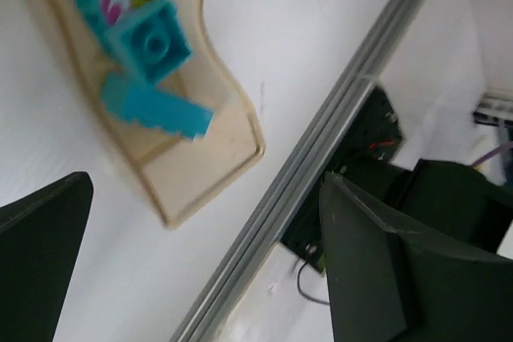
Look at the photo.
To get to the translucent amber-tan rectangular bin located at <181, 174>, does the small teal square plastic brick located at <133, 102> need to travel up or down in the frame?
Answer: down
With the wrist camera held in place, toward which side should the small teal square plastic brick located at <133, 102> be moved to centre it horizontally in the image?
Answer: right
The small teal square plastic brick located at <133, 102> narrower than 0.04 m?
Answer: Yes
